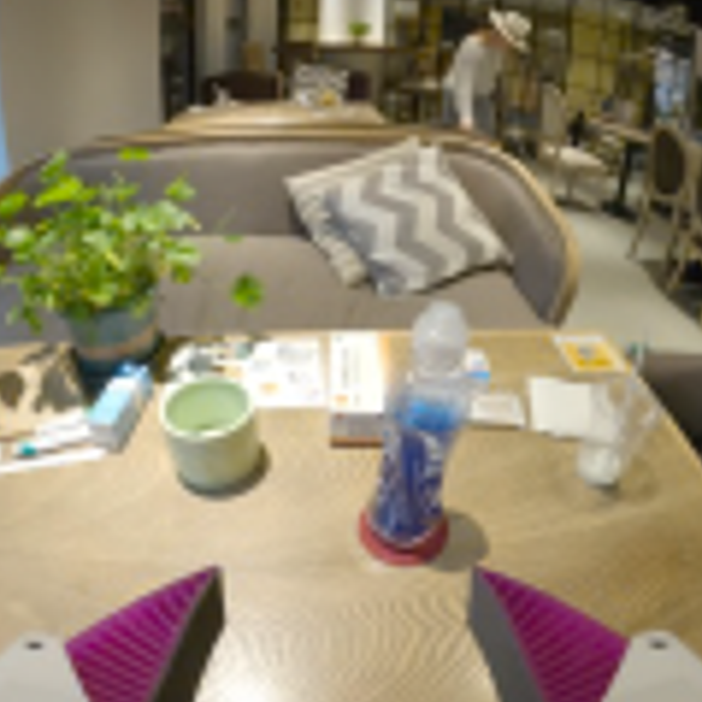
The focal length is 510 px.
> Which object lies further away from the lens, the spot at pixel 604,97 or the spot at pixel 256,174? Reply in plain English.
My answer is the spot at pixel 604,97.
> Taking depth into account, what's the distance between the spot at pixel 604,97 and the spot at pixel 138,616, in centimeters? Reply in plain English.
The distance is about 723.7 centimeters.
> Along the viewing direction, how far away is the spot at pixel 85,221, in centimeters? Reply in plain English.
Its depth is about 54.2 centimeters.
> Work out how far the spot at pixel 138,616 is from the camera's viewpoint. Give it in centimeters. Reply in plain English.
Estimated at 10.7 centimeters.
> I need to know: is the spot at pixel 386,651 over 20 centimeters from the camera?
Yep
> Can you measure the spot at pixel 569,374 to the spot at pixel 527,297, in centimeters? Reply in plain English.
About 69.7 centimeters apart.
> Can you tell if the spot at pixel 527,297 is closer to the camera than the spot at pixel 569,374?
Nope
